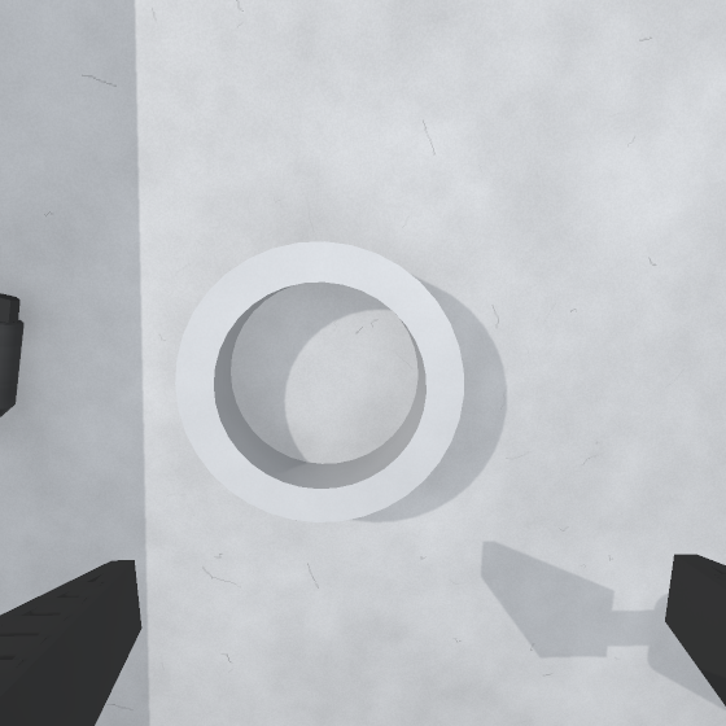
- The surface at [594, 415] vs the surface at [246, 294]: is the first one nearer the camera? (yes/no)
- no
- The surface at [227, 532] vs the surface at [112, 27]: is the first one nearer the camera? (yes/no)
- no
- What depth would a depth sensor at the camera report for the surface at [227, 254]? No need to be exact.
- Somewhere near 19 cm.
- How distant is the surface at [594, 415] from the surface at [227, 532]? No need to be exact.
- The distance is about 16 cm.
- Tell me how far into the scene the surface at [26, 253] sits, measured from the camera. No need to be exact.
- The camera is 19 cm from the surface at [26, 253].
